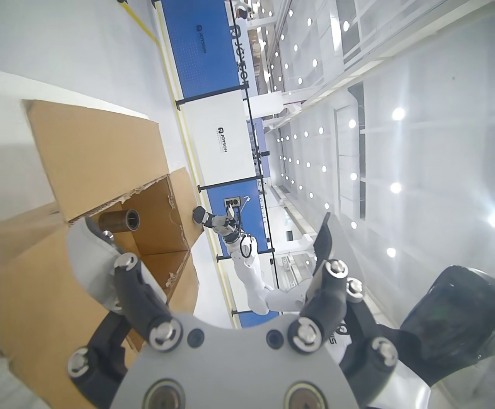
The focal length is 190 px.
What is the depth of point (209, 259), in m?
3.341
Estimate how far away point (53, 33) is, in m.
0.917
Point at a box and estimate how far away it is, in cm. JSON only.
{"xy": [103, 161], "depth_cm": 22.9}
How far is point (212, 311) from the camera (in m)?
3.008
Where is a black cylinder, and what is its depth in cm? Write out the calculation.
Position in the image: (122, 220)
Edges: (117, 211), (120, 232)
Apparent size = √((120 − 117)² + (232 − 211)²) = 21 px
Real size ≈ 4.8 cm
Distance = focal length × real size / apparent size = 190 × 4.8 / 21 = 43.4 cm
